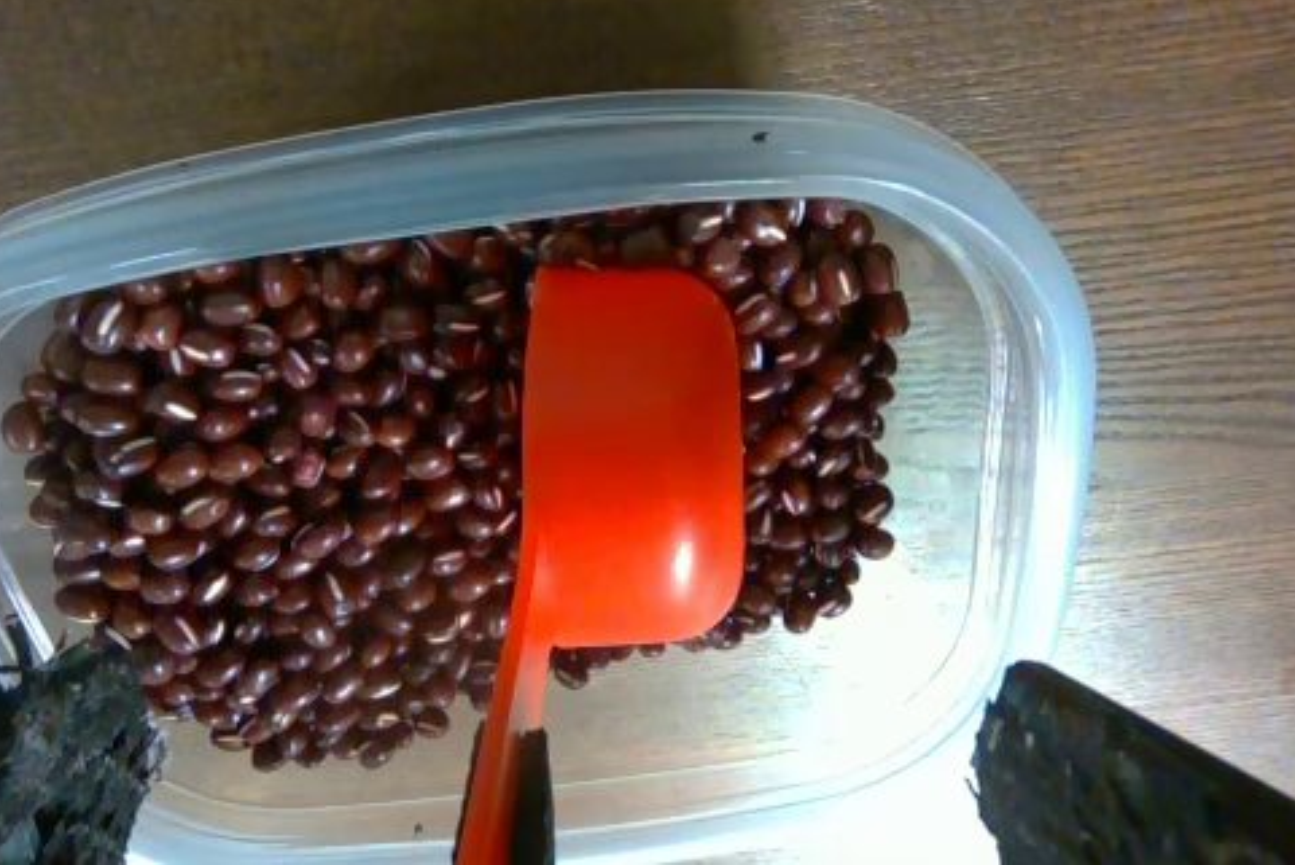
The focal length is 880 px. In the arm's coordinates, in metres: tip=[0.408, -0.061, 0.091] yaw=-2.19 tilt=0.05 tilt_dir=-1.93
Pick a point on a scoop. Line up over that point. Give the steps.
Scoop: pixel (634, 497)
Going straight down, the gripper lands at: (568, 588)
Gap right in the picture ≈ 0.009 m
Gap up in the picture ≈ 0.011 m
Picture right, in the arm's axes = (cos(yaw), sin(yaw)) = (cos(-2.19), sin(-2.19)) = (-0.580, -0.814)
Picture up, in the arm's axes = (-sin(yaw), cos(yaw)) = (0.814, -0.580)
Move = gap right × picture right + gap up × picture up = 0.009 × (-0.580, -0.814) + 0.011 × (0.814, -0.580) = (0.004, -0.014) m
New position = tip + move = (0.408, -0.061) + (0.004, -0.014) = (0.412, -0.075) m
Length of the move = √(0.004² + (-0.014)²) = 0.015 m
Lined up already (within 0.02 m)? 0.015 < 0.02, so yes
